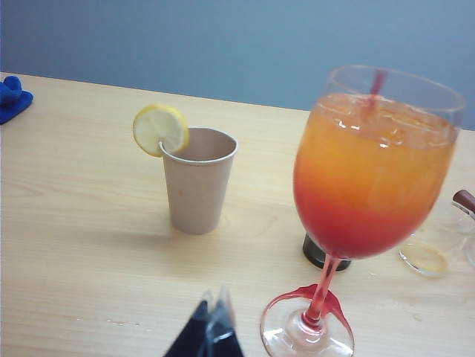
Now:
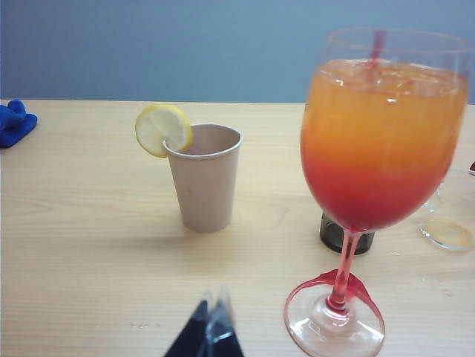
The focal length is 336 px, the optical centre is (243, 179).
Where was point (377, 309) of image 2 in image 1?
[349, 327]
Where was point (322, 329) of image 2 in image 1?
[295, 343]
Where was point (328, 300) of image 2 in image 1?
[304, 315]
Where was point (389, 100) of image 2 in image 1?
[381, 145]
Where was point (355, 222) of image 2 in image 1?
[337, 250]
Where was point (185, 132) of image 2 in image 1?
[183, 135]
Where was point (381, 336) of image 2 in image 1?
[350, 353]
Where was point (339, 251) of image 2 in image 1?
[319, 267]
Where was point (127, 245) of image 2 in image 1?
[113, 239]
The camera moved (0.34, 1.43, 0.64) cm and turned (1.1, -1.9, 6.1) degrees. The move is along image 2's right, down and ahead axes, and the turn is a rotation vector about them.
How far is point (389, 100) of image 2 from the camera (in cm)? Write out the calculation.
In image 1: (381, 145)
Lens distortion: small
Without the rotation = (381, 145) rotated by (-1.1, 1.9, -6.1) degrees = (390, 136)
Disparity in y = 136 - 100 = 36 px
Pixels from centre = 136 - 179 = -43 px
Depth = (focal length · move down - pixels from centre · move ahead) / disparity = (336 · 1.43 - (-43) · 0.64) / 36 = (480.48 - (-27.52)) / 36 = 508 / 36 = 14.1 cm
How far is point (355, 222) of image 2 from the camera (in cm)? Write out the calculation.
In image 1: (337, 250)
Lens distortion: small
Without the rotation = (337, 250) rotated by (-1.1, 1.9, -6.1) degrees = (357, 246)
Disparity in y = 246 - 222 = 24 px
Pixels from centre = 246 - 179 = 67 px
Depth = (focal length · move down - pixels from centre · move ahead) / disparity = (336 · 1.43 - 67 · 0.64) / 24 = (480.48 - 42.88) / 24 = 437.6 / 24 = 18.2 cm
